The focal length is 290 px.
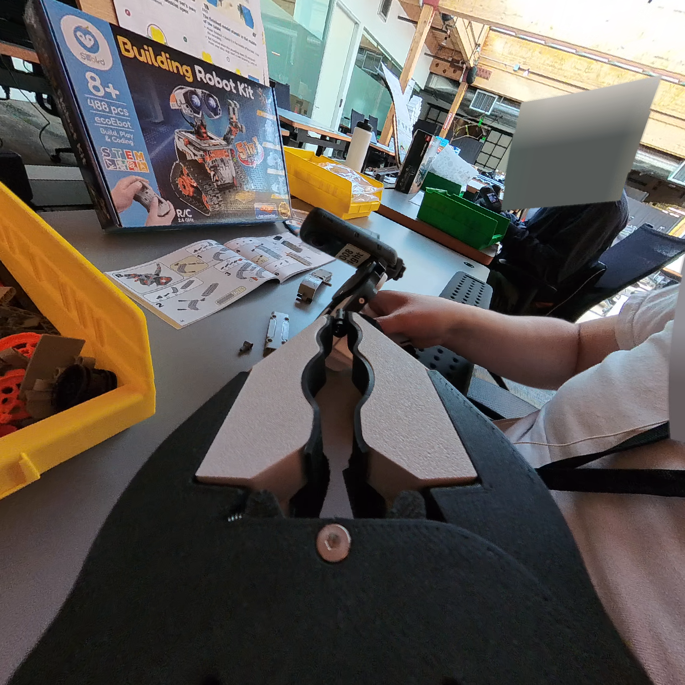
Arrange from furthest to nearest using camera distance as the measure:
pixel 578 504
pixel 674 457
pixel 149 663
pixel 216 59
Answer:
pixel 216 59 → pixel 578 504 → pixel 674 457 → pixel 149 663

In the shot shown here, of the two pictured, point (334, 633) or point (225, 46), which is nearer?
point (334, 633)

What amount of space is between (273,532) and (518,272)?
1.31 m

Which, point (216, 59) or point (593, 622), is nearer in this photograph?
point (593, 622)

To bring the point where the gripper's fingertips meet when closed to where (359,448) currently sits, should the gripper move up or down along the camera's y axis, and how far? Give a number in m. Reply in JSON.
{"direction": "down", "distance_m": 0.041}

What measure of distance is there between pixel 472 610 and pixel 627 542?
8.60 inches

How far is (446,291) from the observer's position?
1.940 ft

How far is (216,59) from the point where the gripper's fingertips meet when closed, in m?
0.65

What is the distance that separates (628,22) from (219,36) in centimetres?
700.4

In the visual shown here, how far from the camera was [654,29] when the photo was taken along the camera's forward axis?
13.356 ft

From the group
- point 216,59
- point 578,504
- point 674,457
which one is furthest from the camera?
point 216,59

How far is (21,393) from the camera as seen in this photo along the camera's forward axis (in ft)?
0.59

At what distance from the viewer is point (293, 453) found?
6.9 cm

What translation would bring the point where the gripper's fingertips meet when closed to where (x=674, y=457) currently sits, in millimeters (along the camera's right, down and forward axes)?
(217, 90, 35)

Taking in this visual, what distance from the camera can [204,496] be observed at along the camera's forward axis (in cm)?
6.1

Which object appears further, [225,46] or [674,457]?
[225,46]

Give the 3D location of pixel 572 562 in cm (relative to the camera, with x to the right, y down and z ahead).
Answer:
(4.1, 3.9, 5.1)

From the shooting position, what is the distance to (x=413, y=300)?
34.9 centimetres

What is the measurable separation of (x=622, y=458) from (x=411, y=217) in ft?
3.30

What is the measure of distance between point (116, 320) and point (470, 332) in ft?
1.15

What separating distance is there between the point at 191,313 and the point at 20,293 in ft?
0.45

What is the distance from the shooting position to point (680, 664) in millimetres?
138

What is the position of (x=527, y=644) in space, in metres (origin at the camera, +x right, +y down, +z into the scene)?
(0.025, 0.042, 0.040)

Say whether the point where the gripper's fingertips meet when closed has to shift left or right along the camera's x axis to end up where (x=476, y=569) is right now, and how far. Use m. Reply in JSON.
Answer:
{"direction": "right", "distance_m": 0.022}

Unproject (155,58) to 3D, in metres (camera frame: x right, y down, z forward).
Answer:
(-0.246, -0.372, 0.377)

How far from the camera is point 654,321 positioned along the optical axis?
0.30 metres

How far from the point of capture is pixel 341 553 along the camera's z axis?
0.166 ft
